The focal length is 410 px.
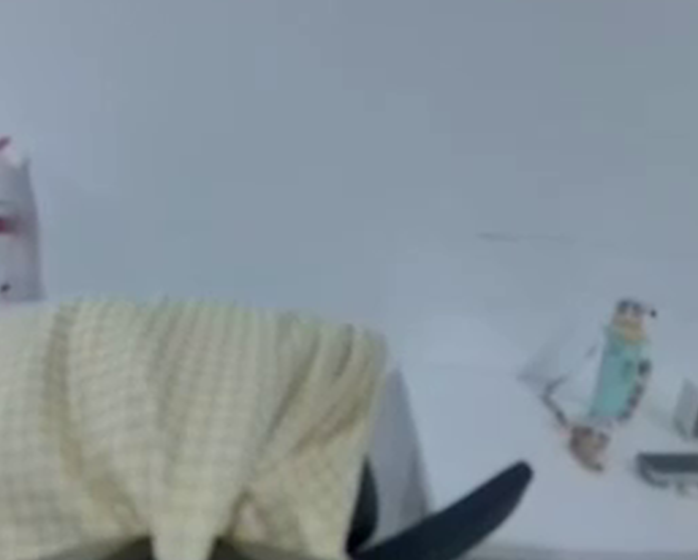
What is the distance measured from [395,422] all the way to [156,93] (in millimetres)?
997

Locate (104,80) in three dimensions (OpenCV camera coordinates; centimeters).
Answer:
(-63.1, -59.4, 96.7)

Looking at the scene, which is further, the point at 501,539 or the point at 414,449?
the point at 414,449

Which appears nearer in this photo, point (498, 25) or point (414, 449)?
point (414, 449)

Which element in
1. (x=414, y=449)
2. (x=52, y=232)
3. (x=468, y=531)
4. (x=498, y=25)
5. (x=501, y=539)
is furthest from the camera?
(x=52, y=232)

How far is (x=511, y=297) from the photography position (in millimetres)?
979

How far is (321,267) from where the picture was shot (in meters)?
0.999

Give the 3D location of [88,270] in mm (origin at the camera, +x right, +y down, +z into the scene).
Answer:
(-742, -47, 1026)

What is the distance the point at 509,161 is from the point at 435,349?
445 millimetres

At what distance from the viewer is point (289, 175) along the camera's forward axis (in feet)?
3.218

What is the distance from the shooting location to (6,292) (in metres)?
0.935

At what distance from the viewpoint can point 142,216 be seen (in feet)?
3.288

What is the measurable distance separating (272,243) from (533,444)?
27.05 inches

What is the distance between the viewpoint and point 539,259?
966mm

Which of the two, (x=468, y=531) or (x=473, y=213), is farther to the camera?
(x=473, y=213)

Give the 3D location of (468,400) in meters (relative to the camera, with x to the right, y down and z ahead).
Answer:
(0.236, 0.223, 0.805)

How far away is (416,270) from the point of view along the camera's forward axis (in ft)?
3.238

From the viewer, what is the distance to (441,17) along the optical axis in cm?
92.8

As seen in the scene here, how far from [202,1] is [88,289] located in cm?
87.1

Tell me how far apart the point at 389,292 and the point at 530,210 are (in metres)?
0.363

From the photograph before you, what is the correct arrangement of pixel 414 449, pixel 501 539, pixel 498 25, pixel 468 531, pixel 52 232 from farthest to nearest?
pixel 52 232 → pixel 498 25 → pixel 414 449 → pixel 501 539 → pixel 468 531

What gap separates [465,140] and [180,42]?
0.734m

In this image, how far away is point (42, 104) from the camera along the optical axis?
97.6 centimetres
